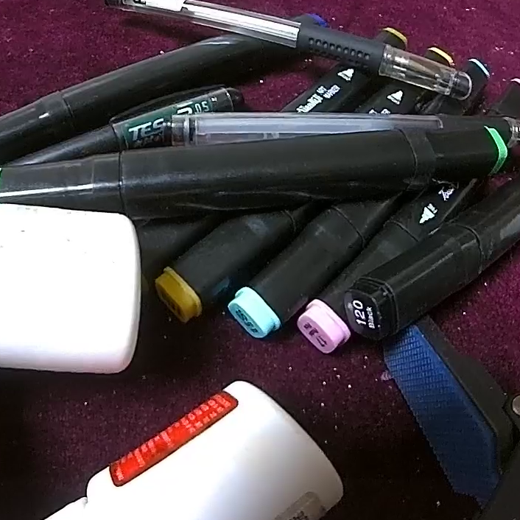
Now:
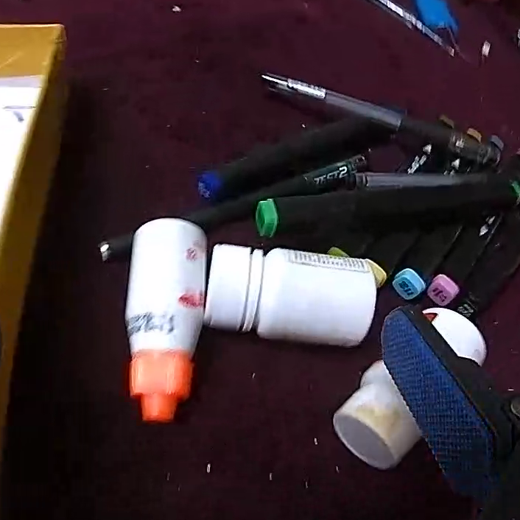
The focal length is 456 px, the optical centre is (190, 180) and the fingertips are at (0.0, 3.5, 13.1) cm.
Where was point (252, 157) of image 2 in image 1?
[39, 103]
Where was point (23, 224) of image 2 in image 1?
out of view
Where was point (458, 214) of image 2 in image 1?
[380, 182]
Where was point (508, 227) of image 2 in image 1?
[484, 203]
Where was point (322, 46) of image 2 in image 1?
out of view
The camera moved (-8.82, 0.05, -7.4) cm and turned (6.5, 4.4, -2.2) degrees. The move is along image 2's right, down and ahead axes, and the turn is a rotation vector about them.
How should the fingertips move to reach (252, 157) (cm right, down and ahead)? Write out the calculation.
Match in image 1: (39, 103)
Lens distortion: small
Without the rotation = (39, 103) rotated by (-6.5, -4.4, 2.2) degrees = (4, 148)
Parallax in x = 4 − 252 = -248 px
Pixels from centre = 4 − 190 = -186 px
Depth = (focal length × move right − pixels from centre × move ahead) ÷ parallax = (456 × (-8.82) − (-186) × (-7.4)) ÷ (-248) = (-4021.92 − 1376.4) ÷ (-248) = -5398.32 ÷ (-248) = 21.8 cm
Right of the camera = (x − centre x) × depth ÷ focal length = (252 − 190) × 21.8 ÷ 456 = 3.0 cm
Down from the camera = (y − centre y) × depth ÷ focal length = (157 − 180) × 21.8 ÷ 456 = -1.1 cm
From the fingertips = (right, down, depth) − fingertips = (3.0, -1.1, 21.8) − (0.0, 3.5, 13.1) = (3.0, -4.6, 8.7) cm
If I closed now, would that point be between the fingertips? no
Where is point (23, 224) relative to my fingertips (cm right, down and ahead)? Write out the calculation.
Match in image 1: out of view, so can't triangulate
Depth by eye ≈ 16.0 cm
Right of the camera ≈ -6.1 cm
Down from the camera ≈ 1.6 cm
From the fingertips = (right, down, depth) − fingertips = (-6.1, 1.6, 16.0) − (0.0, 3.5, 13.1) = (-6.1, -1.9, 2.9) cm
If I closed now, would that point be between the fingertips? no
